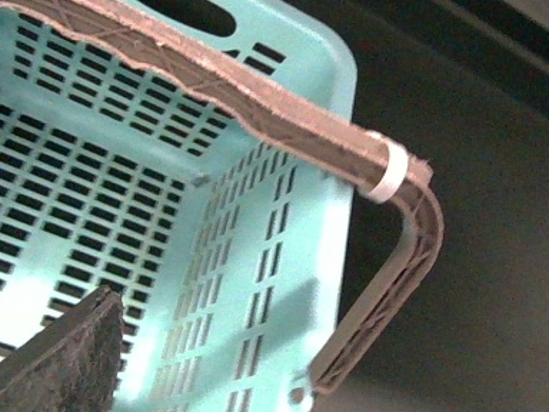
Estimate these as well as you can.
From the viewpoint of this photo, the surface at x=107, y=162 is 50 cm away.
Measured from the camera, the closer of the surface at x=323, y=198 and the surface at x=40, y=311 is the surface at x=323, y=198.
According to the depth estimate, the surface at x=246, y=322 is 35 cm from the camera.
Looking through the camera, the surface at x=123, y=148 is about 51 cm away.
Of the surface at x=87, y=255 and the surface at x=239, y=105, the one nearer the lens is the surface at x=239, y=105.
